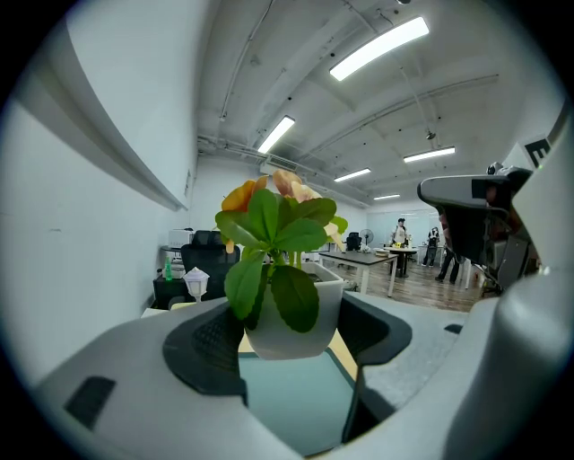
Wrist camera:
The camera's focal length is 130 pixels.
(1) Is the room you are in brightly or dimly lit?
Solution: Brightly
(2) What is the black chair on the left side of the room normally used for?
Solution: Sitting on
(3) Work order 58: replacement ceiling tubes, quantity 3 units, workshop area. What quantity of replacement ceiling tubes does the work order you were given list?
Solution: 3 units
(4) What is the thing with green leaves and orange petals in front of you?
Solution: A potted flower
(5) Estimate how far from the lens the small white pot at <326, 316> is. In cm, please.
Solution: 9
